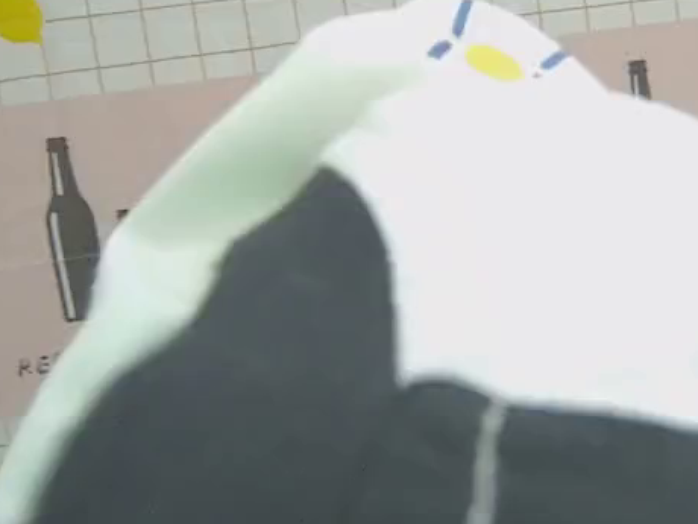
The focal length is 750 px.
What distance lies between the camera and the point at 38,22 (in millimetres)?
761

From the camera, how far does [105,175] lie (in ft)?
2.536

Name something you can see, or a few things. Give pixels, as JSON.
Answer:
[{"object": "garment", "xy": [575, 290]}]

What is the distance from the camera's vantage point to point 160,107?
765 millimetres

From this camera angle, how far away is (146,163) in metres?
0.770

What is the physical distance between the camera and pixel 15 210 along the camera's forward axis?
779mm
